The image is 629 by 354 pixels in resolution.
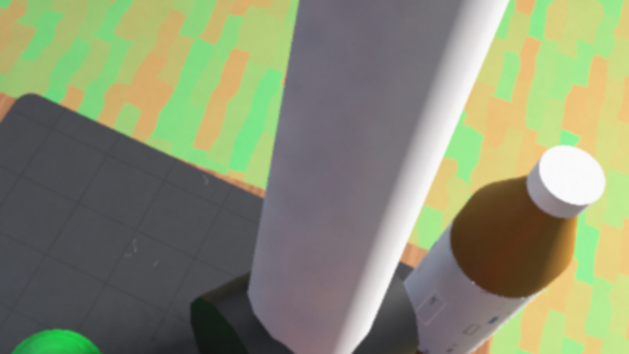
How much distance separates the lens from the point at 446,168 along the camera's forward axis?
67.37 inches

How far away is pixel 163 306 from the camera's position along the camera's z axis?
21.04 inches

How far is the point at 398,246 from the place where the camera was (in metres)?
0.34

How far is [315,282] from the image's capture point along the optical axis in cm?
33.8

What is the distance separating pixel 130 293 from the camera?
0.53 meters

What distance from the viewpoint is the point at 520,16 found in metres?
1.95
